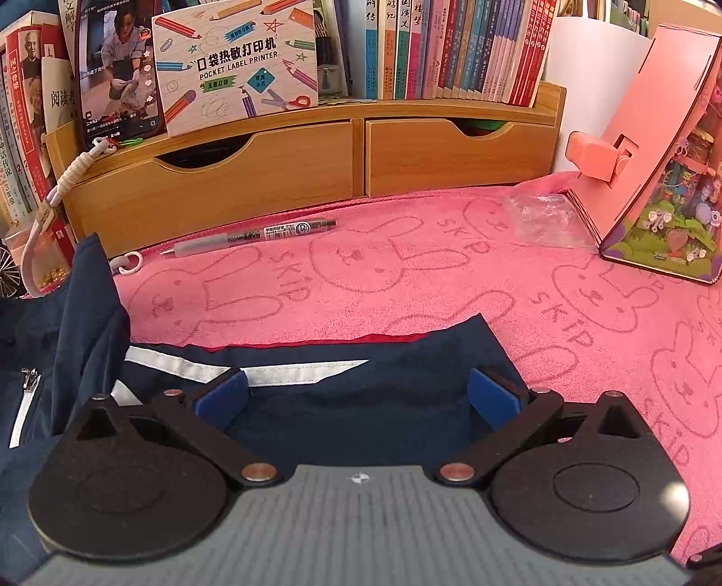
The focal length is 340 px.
<question>What distance separates the box at (x=235, y=59) from the camera? (Unit: meters) Format: JSON</question>
<answer>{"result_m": 0.180}</answer>
<question>Which is at less depth: the navy jacket at (x=388, y=397) or the grey pen at (x=253, y=235)? Format: JSON</question>
<answer>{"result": "navy jacket"}</answer>
<question>As seen in the photo, which lies farther from the camera: point (x=465, y=384) or the pink towel at (x=406, y=280)? Format: JSON</question>
<answer>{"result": "pink towel at (x=406, y=280)"}</answer>
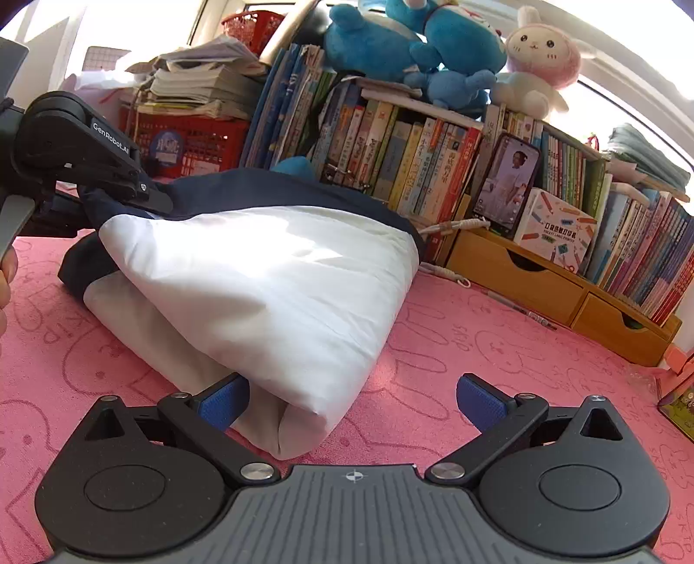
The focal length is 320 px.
<question>What distance separates the pink rabbit-print mat at (x=456, y=347) from the camera? (Unit: meters) Format: JSON</question>
<answer>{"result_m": 0.302}</answer>
<question>Which is at less depth: point (x=187, y=401) or point (x=616, y=296)? Format: JSON</question>
<answer>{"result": "point (x=187, y=401)"}</answer>
<question>As seen in the photo, which lies farther from the camera: point (x=552, y=402) or point (x=412, y=79)? Format: JSON</question>
<answer>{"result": "point (x=412, y=79)"}</answer>
